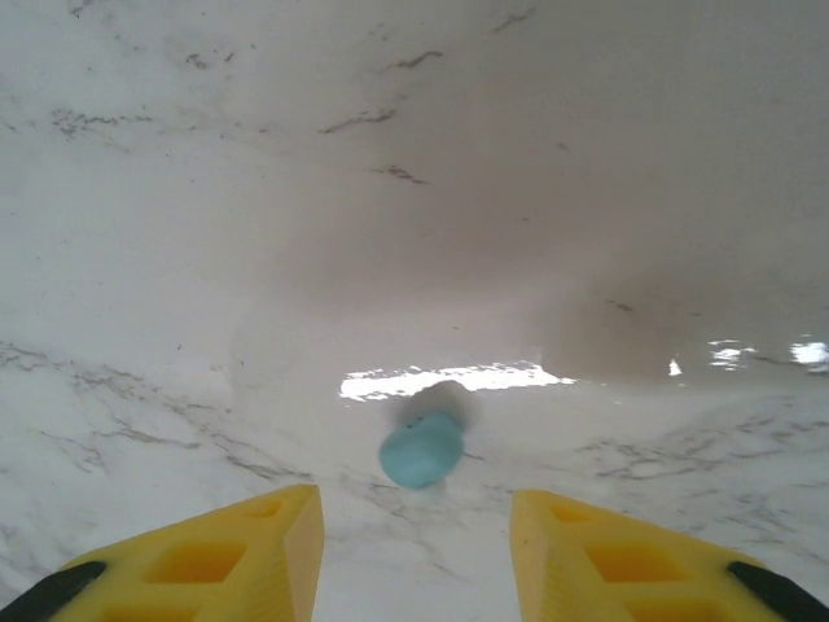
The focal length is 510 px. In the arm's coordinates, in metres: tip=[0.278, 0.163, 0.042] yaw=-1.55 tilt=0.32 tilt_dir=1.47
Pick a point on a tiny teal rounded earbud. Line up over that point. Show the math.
Tiny teal rounded earbud: at (421, 452)
Where the gripper would land: (463, 405)
Offset right in the picture ≈ -0.007 m
Offset up in the picture ≈ -0.009 m
Picture right, in the arm's axes = (cos(yaw), sin(yaw)) = (cos(-1.55), sin(-1.55)) = (0.021, -1.000)
Picture up, in the arm's axes = (-sin(yaw), cos(yaw)) = (1.000, 0.021)
Move = offset right × picture right + offset up × picture up = -0.007 × (0.021, -1.000) + (-0.009) × (1.000, 0.021) = (-0.009, 0.007) m
New position = tip + move = (0.278, 0.163) + (-0.009, 0.007) = (0.269, 0.170) m
Length of the move = √((-0.009)² + 0.007²) = 0.011 m
Lined up before moving (within 0.02 m)? 0.011 < 0.02, so yes
